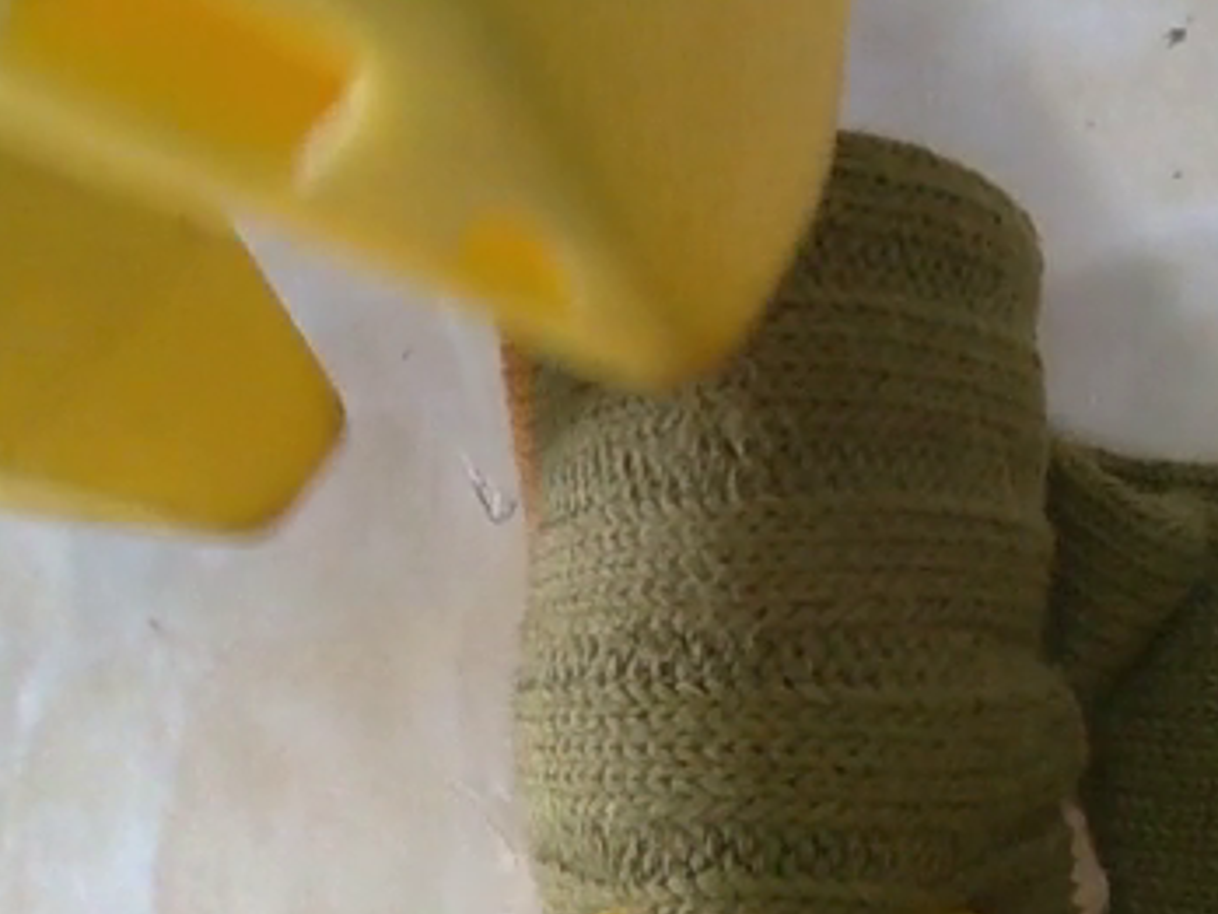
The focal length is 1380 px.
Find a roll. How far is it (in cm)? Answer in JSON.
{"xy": [796, 642], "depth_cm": 8.3}
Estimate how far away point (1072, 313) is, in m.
0.130
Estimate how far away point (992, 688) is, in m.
0.086
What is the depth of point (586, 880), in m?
0.086
